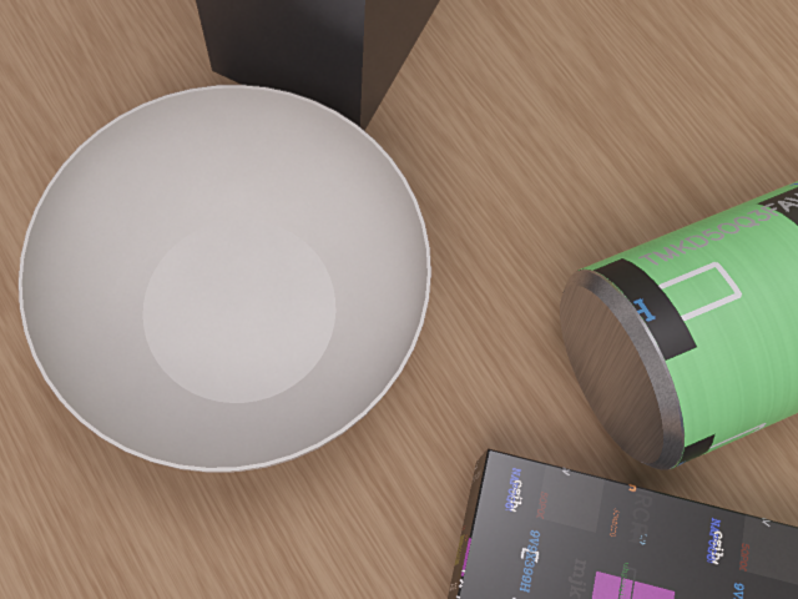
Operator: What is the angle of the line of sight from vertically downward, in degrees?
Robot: 19
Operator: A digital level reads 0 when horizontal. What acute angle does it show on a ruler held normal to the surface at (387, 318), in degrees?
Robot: 39
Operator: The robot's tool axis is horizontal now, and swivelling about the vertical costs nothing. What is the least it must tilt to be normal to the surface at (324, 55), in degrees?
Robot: 0
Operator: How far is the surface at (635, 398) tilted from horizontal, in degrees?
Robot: 90
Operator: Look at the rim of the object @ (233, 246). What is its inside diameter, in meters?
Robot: 0.139
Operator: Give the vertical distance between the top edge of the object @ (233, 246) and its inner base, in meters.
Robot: 0.048
